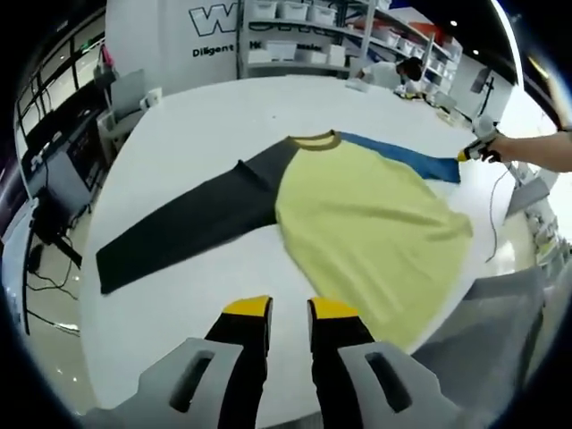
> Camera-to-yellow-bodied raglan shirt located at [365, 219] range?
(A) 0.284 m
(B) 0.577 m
(A) 0.284 m
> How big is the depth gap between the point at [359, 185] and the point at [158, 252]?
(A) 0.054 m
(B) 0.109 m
(B) 0.109 m
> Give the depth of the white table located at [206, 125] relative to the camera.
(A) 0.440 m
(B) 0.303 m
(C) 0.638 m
(A) 0.440 m
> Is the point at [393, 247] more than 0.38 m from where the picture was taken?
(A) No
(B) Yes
(A) No
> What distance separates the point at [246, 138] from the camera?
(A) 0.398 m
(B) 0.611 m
(A) 0.398 m
